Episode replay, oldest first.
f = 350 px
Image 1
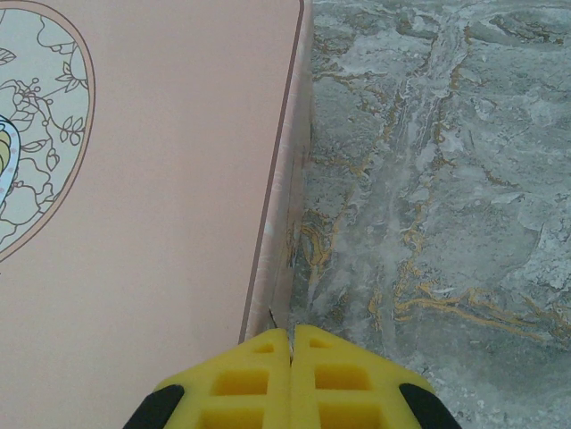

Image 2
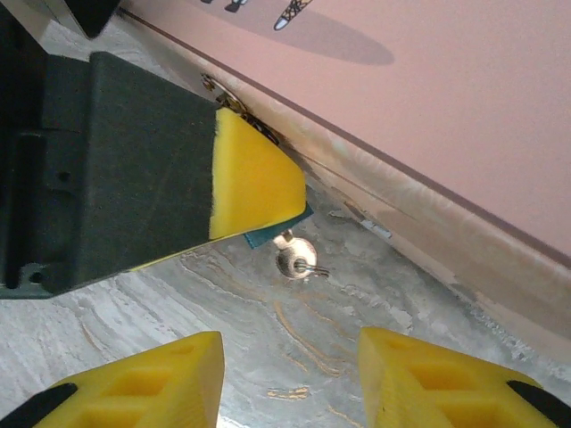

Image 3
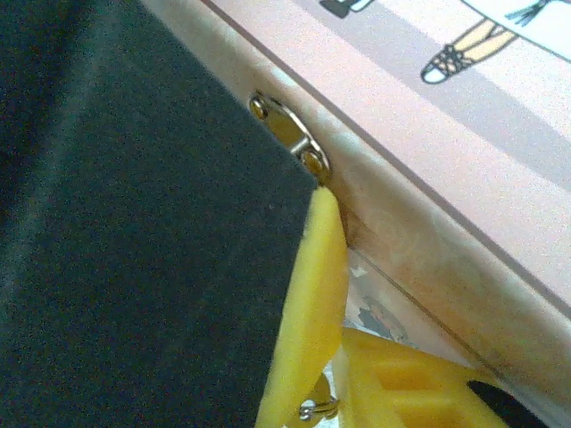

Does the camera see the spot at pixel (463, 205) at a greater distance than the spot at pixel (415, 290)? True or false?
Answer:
false
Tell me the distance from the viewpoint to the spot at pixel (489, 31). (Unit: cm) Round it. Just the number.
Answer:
5
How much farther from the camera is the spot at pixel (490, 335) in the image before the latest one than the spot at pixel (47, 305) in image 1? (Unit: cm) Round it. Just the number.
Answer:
6
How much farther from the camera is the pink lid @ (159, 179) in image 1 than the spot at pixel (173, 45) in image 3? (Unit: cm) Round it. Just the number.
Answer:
8
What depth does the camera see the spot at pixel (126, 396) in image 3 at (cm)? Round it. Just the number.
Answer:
3
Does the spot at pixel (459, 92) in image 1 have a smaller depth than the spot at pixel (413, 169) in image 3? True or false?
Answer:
false
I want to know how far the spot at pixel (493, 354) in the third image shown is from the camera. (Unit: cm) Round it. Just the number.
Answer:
6
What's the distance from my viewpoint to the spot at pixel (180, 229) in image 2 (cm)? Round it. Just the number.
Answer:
9
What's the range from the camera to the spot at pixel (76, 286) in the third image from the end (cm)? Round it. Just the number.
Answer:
11
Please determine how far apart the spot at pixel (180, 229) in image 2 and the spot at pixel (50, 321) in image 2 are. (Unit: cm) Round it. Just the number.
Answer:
21
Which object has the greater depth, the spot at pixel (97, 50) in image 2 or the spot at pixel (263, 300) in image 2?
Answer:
spot at pixel (97, 50) in image 2
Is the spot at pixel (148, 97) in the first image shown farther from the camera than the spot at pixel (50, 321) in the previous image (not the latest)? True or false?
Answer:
false
